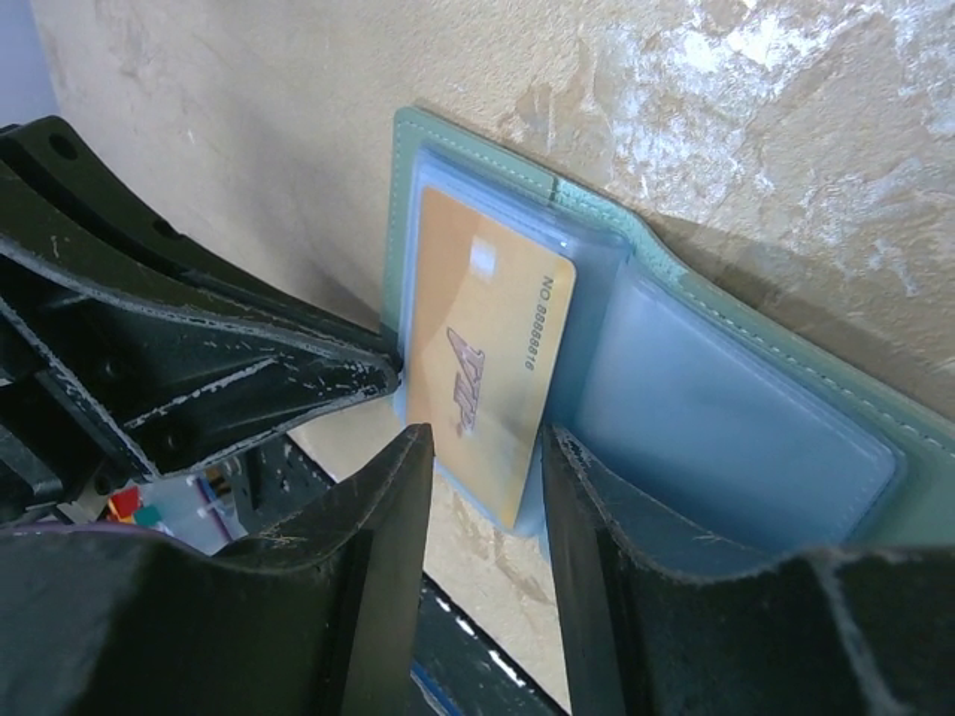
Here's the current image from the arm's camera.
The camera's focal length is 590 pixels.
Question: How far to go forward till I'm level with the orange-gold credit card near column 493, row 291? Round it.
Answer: 1 in.

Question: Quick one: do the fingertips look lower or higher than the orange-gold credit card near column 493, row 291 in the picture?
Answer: Lower.

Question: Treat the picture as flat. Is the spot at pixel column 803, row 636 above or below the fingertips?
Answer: Below.

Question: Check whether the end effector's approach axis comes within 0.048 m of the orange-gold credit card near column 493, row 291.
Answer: Yep.

